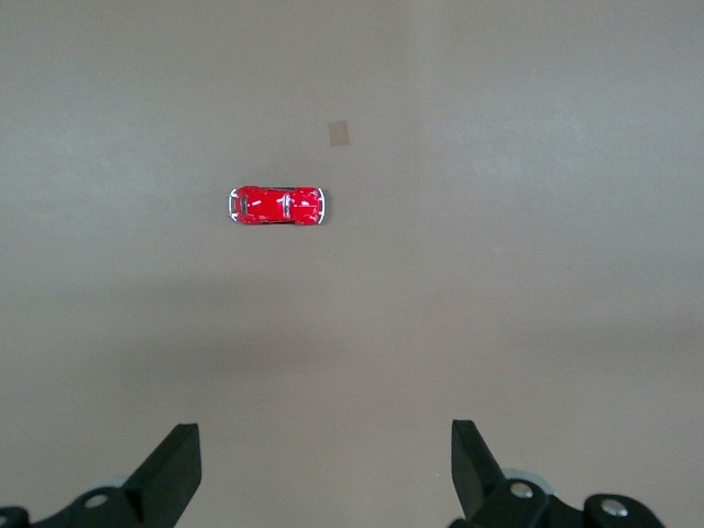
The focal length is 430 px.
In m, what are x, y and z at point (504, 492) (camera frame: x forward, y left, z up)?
(0.104, -0.037, -0.055)

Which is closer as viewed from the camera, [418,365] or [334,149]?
[334,149]

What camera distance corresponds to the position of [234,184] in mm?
530

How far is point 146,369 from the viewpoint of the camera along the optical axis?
56.2 cm

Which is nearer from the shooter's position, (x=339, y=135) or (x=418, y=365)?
(x=339, y=135)

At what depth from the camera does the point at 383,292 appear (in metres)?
0.545

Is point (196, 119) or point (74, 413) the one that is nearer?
point (196, 119)

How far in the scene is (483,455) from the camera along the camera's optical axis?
0.122 metres

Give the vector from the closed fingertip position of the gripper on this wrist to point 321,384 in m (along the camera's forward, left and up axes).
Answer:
(0.399, 0.034, -0.090)

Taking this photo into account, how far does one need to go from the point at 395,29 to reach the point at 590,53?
9.16 inches

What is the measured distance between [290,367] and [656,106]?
55.5cm

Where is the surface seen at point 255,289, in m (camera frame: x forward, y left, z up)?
(0.548, 0.128, -0.027)

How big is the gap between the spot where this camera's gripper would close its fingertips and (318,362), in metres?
0.401

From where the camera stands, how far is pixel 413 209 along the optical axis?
530 millimetres

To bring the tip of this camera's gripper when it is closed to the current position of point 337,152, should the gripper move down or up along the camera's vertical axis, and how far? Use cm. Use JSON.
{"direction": "up", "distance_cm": 20.5}

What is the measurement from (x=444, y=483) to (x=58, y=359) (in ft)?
1.790

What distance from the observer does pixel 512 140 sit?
51.6 centimetres

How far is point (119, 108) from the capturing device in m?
0.517

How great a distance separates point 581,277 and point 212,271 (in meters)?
0.469

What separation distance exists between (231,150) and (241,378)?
0.295m

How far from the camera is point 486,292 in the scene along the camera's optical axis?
0.543 meters

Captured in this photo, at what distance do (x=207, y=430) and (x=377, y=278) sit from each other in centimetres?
30.9

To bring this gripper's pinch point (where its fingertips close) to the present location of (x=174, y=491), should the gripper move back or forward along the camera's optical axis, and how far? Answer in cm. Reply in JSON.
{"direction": "back", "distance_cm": 3.5}

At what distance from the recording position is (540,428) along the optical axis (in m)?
0.567

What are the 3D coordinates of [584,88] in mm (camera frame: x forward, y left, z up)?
(507, -275, 216)
